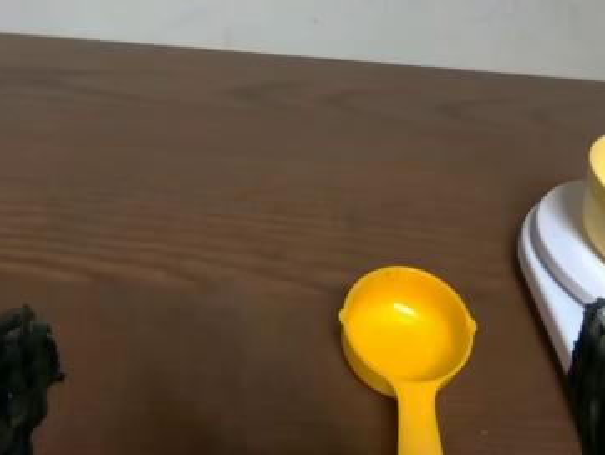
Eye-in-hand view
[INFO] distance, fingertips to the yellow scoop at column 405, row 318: 21.2 cm
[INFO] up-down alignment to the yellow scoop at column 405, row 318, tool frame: down: 13.7 cm
